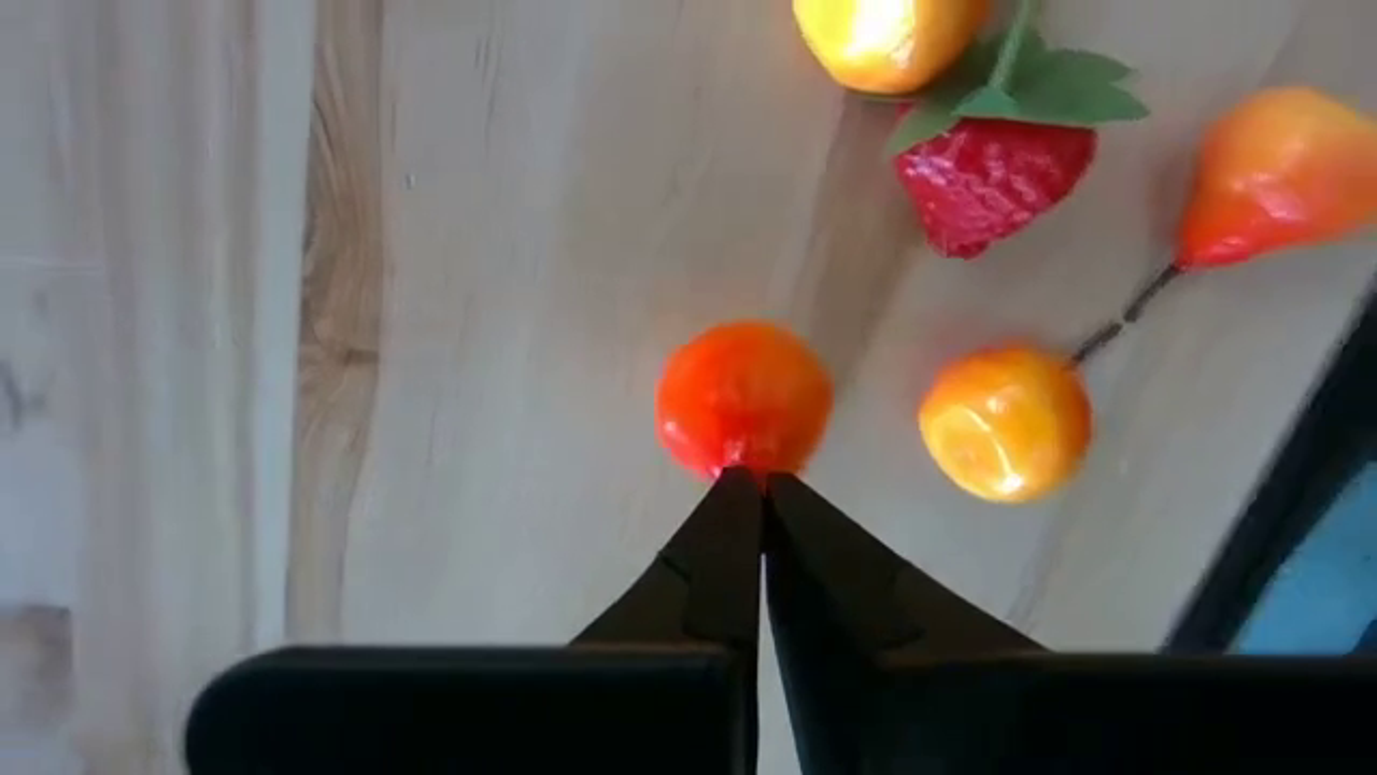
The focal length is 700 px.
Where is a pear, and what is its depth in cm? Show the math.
Position in the image: (1268, 184)
Edge pixels: (1275, 89), (1275, 250)
Size in pixels = 250 - 89 = 161 px
Actual size ~ 2.9 cm
Depth = focal length * actual size / size in pixels = 700 * 2.9 / 161 = 12.6 cm
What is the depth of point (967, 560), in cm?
17.4
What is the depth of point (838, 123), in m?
0.132
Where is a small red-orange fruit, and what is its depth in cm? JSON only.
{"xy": [743, 399], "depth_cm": 11.8}
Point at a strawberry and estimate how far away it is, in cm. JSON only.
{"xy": [992, 175], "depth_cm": 11.3}
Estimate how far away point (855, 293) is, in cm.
14.5
